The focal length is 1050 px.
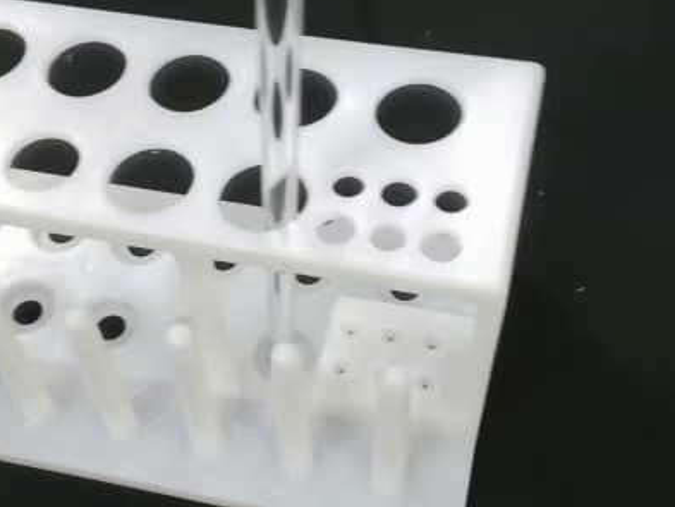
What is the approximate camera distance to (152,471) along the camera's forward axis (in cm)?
30.0

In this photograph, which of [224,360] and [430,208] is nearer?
[430,208]

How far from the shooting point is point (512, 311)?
33.4 centimetres

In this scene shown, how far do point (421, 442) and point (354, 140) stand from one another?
0.308ft

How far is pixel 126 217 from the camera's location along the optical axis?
0.806 feet

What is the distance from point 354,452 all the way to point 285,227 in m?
0.086

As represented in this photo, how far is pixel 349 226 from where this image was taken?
0.247 meters

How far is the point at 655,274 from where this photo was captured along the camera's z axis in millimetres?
342

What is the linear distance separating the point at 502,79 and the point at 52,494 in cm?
17.2

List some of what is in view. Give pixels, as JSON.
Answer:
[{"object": "glass rod", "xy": [279, 97]}]

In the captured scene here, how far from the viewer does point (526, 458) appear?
12.06 inches

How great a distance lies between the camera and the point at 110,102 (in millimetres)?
268

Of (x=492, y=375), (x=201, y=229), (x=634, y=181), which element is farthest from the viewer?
(x=634, y=181)

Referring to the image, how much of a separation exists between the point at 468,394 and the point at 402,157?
2.72 inches

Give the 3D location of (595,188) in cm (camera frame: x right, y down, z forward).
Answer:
(8.6, -2.2, 36.1)

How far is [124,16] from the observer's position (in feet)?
0.939

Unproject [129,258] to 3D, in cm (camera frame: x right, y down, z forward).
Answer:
(-6.8, 0.2, 34.2)

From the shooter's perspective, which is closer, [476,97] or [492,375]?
[476,97]
